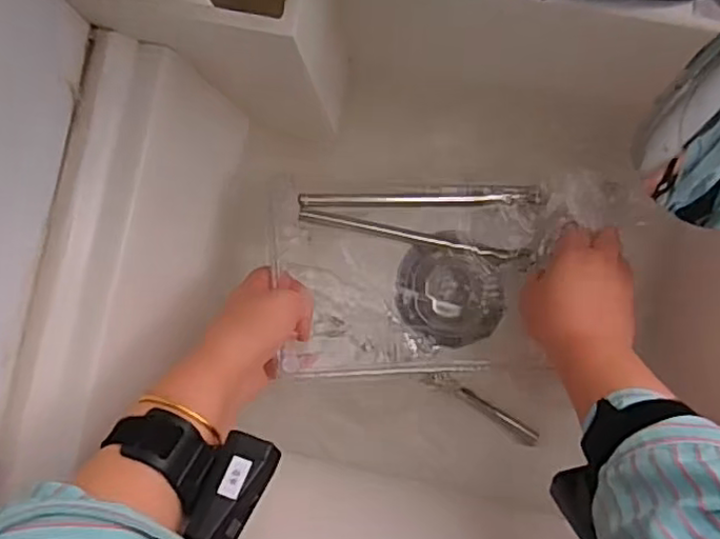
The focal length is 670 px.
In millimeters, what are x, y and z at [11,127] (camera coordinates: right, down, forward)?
(-214, -87, 413)

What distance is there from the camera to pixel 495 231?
0.59 meters

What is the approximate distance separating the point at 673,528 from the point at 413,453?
1.085 feet

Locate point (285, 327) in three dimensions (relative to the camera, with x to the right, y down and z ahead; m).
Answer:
(-0.057, 0.045, 0.513)

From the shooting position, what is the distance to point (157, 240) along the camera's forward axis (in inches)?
20.43

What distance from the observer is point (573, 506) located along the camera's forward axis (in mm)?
466

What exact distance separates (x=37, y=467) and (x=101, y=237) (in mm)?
165

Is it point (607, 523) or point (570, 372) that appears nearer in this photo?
point (607, 523)

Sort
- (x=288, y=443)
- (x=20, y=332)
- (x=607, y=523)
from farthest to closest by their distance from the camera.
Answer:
(x=288, y=443) → (x=20, y=332) → (x=607, y=523)

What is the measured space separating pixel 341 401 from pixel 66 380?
0.27 m

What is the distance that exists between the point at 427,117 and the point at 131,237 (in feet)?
0.96

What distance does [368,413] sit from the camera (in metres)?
0.65

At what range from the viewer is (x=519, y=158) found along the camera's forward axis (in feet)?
2.02

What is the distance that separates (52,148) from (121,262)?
8.9 centimetres

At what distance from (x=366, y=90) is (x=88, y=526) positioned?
42.6cm

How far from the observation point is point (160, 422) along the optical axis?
417 mm

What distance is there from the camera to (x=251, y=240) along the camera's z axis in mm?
661

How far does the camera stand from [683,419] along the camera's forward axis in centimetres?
41.4

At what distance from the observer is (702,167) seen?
21.6cm

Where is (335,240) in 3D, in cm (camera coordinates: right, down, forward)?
(-2.2, -2.6, 60.3)

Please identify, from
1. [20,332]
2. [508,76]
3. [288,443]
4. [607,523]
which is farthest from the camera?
[288,443]

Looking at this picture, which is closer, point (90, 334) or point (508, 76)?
point (90, 334)

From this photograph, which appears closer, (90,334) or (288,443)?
(90,334)
